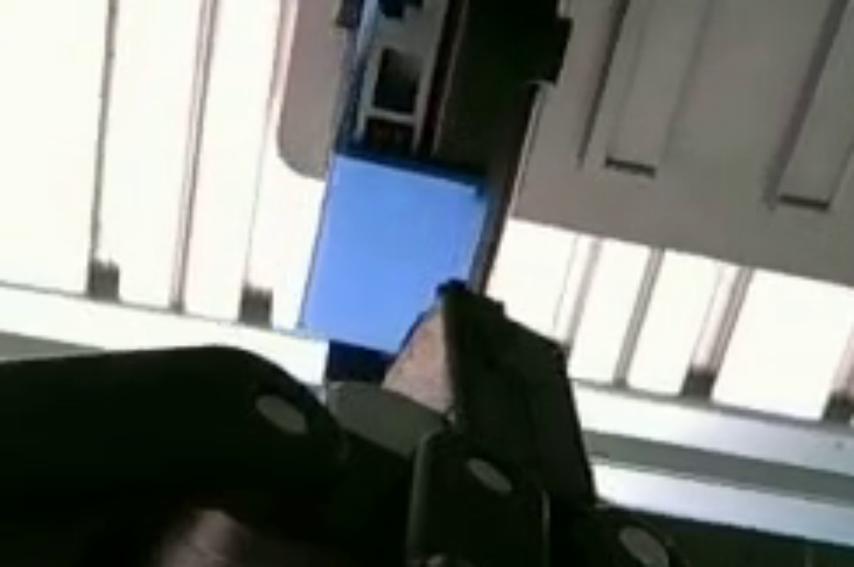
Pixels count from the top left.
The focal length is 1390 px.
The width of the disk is 2 cm.
